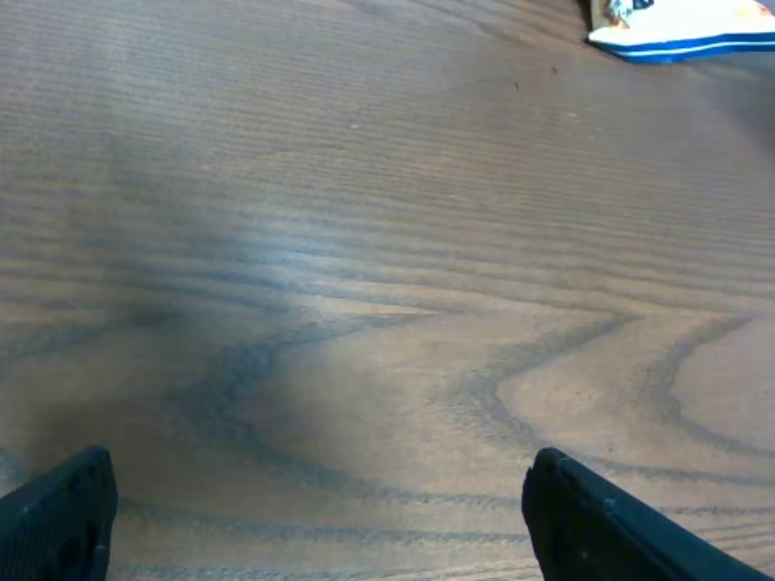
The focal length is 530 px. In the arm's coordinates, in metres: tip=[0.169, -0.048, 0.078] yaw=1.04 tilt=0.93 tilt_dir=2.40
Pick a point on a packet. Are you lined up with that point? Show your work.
Packet: at (653, 31)
Where the gripper would land if lowered vertically: (235, 505)
Offset right in the image ≈ 0.244 m
Offset up in the image ≈ 0.292 m
Image right, in the arm's axes = (cos(yaw), sin(yaw)) = (cos(1.04), sin(1.04)) = (0.506, 0.862)
Image up, in the arm's axes = (-sin(yaw), cos(yaw)) = (-0.862, 0.506)
Move = offset right * image right + offset up * image up = 0.244 * (0.506, 0.862) + 0.292 * (-0.862, 0.506) = (-0.128, 0.358) m
Goal = tip + move = (0.169, -0.048) + (-0.128, 0.358) = (0.041, 0.310) m
Length of the move = sqrt((-0.128)^2 + 0.358^2) = 0.380 m
Lined up (within 0.02 m)? 0.380 >= 0.02, so no
